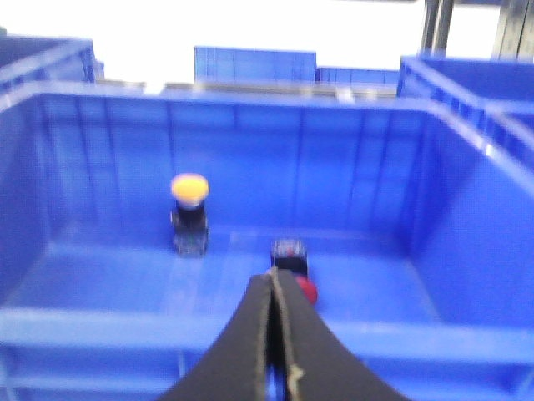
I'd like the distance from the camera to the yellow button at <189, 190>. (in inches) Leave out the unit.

16.4

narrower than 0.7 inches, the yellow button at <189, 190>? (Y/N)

N

